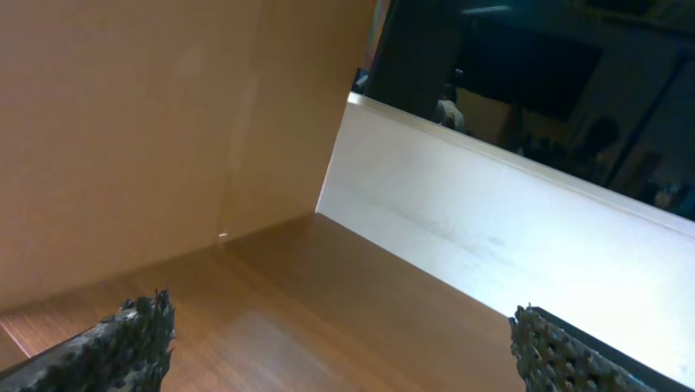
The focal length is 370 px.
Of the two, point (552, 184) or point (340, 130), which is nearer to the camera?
point (552, 184)

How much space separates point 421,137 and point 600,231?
0.477m

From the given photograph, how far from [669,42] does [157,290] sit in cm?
118.3

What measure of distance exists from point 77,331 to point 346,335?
0.419m

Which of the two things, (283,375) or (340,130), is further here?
(340,130)

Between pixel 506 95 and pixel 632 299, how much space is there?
1.861ft

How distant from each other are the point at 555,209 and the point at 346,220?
570 mm

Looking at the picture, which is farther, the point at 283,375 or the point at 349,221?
the point at 349,221

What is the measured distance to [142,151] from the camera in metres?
0.582

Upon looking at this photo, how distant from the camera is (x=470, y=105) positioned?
3.321 ft

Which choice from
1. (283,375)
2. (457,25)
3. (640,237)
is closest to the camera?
(283,375)

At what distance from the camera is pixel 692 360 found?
0.779m

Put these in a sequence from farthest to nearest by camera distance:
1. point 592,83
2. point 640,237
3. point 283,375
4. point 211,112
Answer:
point 592,83, point 640,237, point 211,112, point 283,375

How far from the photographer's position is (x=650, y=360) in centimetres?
81.4

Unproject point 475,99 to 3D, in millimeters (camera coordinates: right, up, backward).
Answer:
(353, 266, -1005)

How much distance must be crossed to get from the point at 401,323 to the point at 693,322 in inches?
24.43

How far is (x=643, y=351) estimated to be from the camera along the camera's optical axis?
81.8 cm

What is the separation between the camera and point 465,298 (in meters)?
0.970

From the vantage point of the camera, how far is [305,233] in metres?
1.012

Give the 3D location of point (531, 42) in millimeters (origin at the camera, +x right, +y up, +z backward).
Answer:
(474, 395, -934)

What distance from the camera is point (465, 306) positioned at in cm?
93.4

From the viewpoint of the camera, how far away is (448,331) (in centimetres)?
80.3

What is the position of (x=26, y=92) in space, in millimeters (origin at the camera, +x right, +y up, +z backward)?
(-374, 121, -427)
